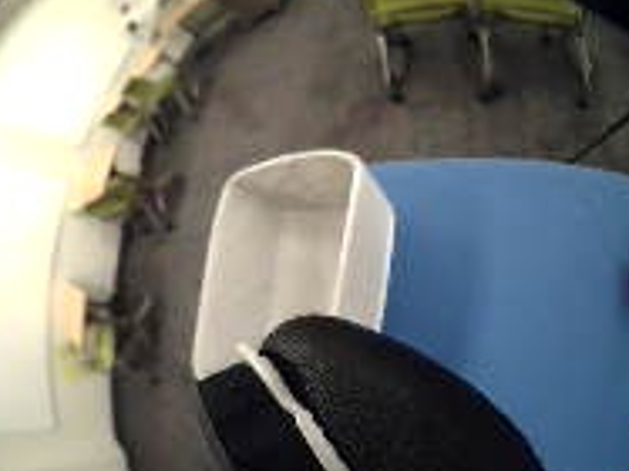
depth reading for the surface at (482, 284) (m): 0.35
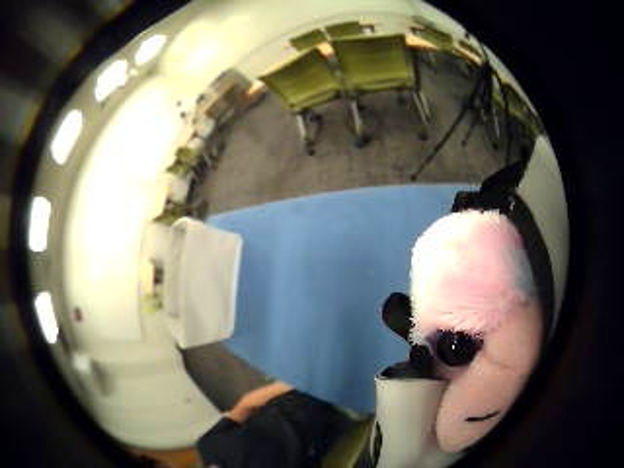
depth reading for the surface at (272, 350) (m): 0.30
